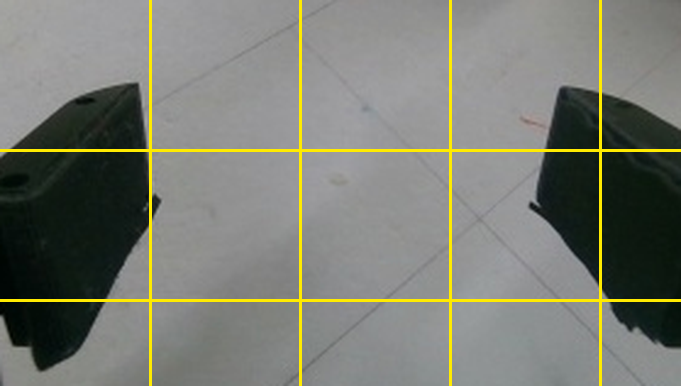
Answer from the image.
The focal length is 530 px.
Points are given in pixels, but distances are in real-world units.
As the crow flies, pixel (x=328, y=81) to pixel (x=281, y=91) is 1.6 cm.
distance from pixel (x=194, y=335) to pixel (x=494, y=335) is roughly 7.9 cm
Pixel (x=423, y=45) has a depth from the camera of 18.7 cm.
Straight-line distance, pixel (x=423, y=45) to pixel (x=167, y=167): 9.8 cm.
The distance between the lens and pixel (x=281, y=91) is 17.2 cm.
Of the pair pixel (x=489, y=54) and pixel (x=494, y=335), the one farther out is pixel (x=489, y=54).
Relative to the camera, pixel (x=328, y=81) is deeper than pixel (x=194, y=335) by 4.0 cm.
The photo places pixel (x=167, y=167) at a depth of 15.6 cm.
